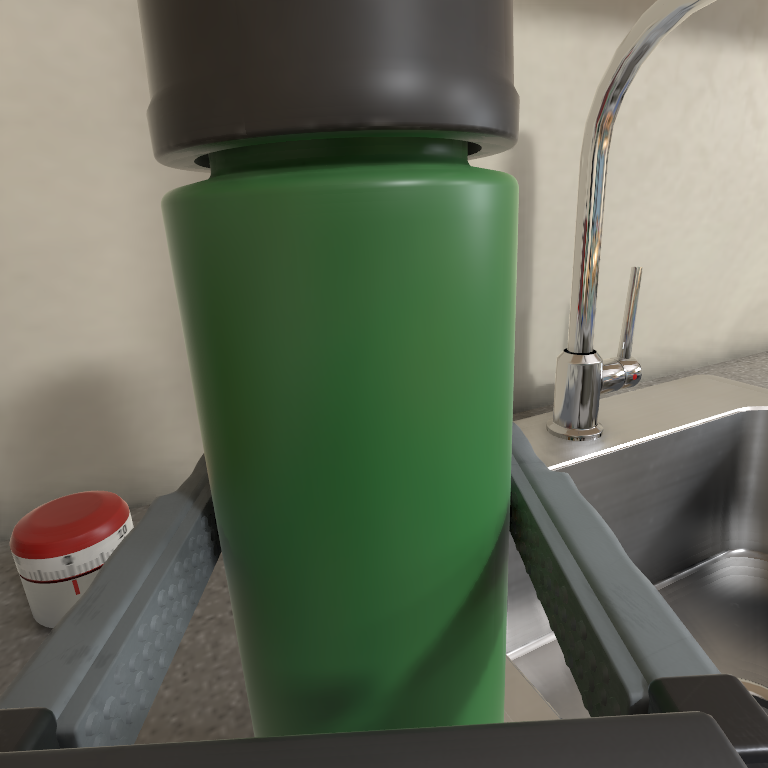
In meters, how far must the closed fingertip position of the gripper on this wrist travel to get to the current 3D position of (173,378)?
0.290

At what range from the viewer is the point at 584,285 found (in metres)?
0.458

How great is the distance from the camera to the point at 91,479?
15.74 inches

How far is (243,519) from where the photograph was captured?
10.5cm

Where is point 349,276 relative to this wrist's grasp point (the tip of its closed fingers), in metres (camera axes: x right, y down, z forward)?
(0.000, -0.039, -0.085)

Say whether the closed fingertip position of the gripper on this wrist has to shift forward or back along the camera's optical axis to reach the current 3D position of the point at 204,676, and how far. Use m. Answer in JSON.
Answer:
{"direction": "forward", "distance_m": 0.093}

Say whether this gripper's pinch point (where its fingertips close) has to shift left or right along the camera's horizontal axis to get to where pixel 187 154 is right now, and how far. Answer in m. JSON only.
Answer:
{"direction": "left", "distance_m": 0.030}

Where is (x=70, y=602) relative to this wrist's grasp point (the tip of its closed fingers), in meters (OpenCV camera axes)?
(-0.171, 0.101, 0.121)

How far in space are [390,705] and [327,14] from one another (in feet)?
0.421

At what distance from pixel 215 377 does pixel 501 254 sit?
59 mm

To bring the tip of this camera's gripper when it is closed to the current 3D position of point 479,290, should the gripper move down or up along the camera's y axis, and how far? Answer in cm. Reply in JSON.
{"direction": "up", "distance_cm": 3.9}

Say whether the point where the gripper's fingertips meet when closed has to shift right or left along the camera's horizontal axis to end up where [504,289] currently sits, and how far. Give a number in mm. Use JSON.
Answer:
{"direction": "right", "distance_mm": 29}

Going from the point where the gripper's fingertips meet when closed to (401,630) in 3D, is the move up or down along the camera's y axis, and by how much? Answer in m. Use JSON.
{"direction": "down", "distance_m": 0.029}

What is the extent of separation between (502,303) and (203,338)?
58 millimetres

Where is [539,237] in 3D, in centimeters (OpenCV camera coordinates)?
(15.9, -15.0, 52.1)

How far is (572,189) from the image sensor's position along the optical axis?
1.715 feet

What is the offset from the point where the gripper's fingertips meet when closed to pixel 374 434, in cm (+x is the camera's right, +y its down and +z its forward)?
(0.4, -1.3, -7.6)

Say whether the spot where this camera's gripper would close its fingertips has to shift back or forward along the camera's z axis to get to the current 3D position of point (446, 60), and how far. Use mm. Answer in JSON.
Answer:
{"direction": "back", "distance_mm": 88}

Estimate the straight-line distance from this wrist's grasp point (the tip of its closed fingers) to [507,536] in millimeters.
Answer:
58

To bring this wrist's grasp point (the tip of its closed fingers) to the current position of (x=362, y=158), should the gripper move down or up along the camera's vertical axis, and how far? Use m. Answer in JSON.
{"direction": "up", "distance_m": 0.060}
